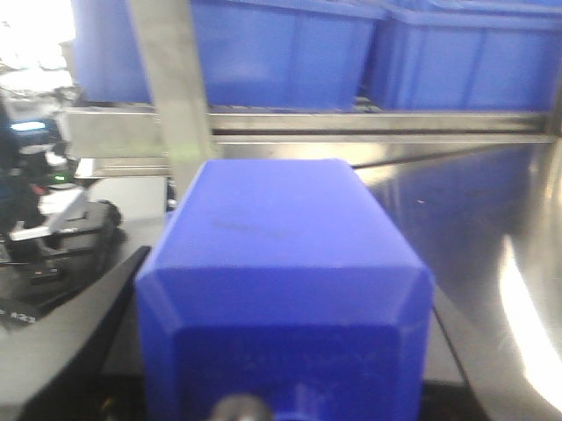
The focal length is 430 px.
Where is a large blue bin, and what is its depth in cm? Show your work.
Location: (284, 293)
Opposite edges: (136, 290), (432, 290)
Apparent size = 432 - 136 = 296 px
Physical size ≈ 4.5 cm
Distance from the camera = focal length × physical size / apparent size = 430 × 4.5 / 296 = 6.5 cm
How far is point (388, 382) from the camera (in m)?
0.07
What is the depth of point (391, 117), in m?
0.68
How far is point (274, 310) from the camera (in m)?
0.07
